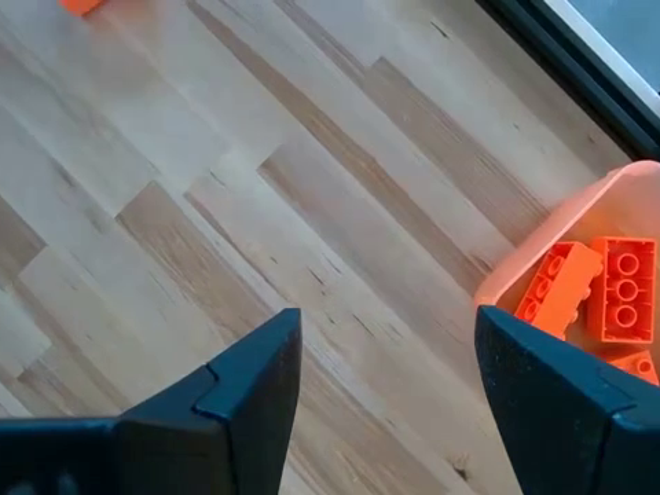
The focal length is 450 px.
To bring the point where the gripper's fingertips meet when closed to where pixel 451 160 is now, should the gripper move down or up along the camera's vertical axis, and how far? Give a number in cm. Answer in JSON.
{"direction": "up", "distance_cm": 7.7}

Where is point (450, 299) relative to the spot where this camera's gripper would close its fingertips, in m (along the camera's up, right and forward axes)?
(-0.016, 0.065, 0.189)

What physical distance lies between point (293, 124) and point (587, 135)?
198mm

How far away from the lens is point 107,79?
30.8 centimetres

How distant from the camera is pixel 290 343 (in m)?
0.090

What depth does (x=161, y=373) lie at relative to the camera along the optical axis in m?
0.306

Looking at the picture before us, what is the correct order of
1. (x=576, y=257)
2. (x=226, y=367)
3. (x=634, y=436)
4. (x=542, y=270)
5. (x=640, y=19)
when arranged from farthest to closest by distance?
(x=640, y=19)
(x=542, y=270)
(x=576, y=257)
(x=226, y=367)
(x=634, y=436)

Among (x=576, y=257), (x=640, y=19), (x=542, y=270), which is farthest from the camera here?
(x=640, y=19)

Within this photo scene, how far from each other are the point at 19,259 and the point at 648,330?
41.0 cm

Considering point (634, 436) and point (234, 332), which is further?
point (234, 332)

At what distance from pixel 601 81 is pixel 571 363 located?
0.275m

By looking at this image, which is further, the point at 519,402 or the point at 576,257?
the point at 576,257

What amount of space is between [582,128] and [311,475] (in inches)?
11.70

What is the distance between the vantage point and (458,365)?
297 millimetres

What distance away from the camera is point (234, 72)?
30.4 cm

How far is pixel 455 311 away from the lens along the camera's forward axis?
0.975 feet

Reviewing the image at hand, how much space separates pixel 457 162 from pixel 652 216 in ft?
0.401

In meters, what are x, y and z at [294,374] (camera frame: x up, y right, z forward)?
(-0.027, -0.007, 0.096)

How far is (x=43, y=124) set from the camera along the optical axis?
31.0 cm

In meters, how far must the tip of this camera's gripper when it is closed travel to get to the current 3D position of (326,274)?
0.194

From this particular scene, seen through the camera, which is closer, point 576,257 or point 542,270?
point 576,257

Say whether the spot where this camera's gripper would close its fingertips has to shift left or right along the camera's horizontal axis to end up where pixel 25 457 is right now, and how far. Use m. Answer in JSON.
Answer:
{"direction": "left", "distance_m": 0.041}

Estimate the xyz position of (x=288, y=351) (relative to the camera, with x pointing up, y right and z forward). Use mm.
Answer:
(-20, -8, 88)

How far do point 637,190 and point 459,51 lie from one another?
0.142m

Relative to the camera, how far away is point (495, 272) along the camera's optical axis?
11.41 inches

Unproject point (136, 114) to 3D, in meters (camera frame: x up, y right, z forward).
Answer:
(0.090, -0.130, 0.307)

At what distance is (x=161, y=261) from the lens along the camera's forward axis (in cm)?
30.6
